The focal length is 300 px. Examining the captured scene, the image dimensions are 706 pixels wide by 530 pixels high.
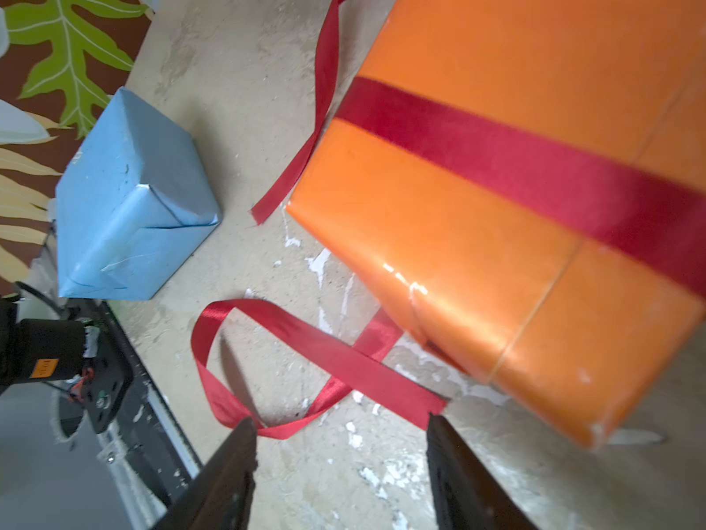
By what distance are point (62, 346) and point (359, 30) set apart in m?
0.417

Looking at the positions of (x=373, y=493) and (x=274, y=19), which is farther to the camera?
(x=274, y=19)

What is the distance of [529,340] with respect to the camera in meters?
0.083

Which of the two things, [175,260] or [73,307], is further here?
[73,307]

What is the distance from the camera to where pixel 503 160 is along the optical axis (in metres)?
0.093

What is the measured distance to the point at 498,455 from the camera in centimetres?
14.8

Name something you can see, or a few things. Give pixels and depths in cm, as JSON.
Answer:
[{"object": "table", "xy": [276, 376], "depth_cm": 21.8}, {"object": "red ribbon", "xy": [538, 169], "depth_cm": 8.9}]

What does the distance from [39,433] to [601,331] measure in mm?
596

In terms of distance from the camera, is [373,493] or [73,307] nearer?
[373,493]

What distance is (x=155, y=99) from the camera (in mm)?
402

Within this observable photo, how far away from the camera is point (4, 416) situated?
441 millimetres

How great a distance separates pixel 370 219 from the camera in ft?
0.363

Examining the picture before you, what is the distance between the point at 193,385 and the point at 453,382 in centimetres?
22.3

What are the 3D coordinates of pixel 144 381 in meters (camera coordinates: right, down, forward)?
(-0.214, 0.111, 0.293)

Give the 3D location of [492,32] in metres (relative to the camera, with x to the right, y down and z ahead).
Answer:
(0.047, -0.073, 0.102)

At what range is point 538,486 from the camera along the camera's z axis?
0.455ft

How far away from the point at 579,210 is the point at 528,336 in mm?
35

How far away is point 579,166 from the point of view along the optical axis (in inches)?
3.32
